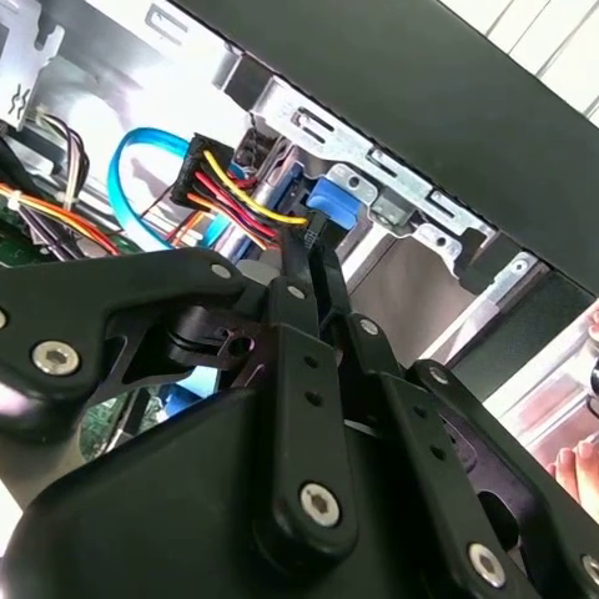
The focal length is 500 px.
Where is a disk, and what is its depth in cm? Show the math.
Position in the image: (331, 200)
Endpoints: (312, 189), (357, 217)
Span in the image = sqrt((357 - 312)^2 + (217 - 189)^2) = 53 px
Actual span: about 1.7 cm
Depth = focal length * actual span / span in the image = 500 * 1.7 / 53 = 16.0 cm
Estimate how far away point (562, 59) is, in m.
0.279
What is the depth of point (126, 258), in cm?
10.0
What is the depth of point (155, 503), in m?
0.061
